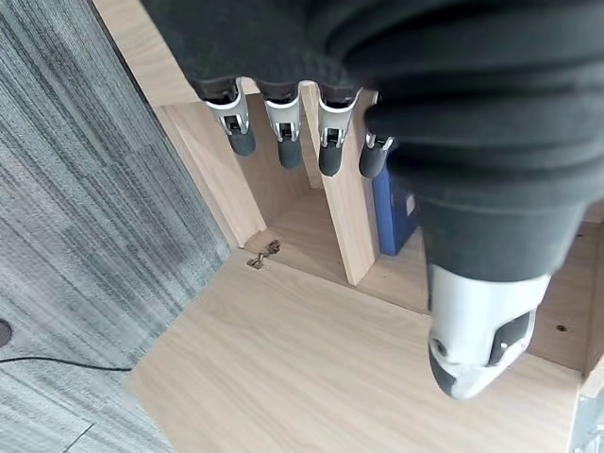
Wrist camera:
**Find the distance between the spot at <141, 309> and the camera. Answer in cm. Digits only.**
72.4

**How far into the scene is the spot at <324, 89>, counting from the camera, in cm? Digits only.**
12.1

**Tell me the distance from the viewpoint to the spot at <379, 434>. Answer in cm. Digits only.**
43.5

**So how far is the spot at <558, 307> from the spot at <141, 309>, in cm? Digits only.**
84.7

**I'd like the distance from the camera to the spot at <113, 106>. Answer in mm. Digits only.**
598

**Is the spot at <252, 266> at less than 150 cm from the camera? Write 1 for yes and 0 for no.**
1

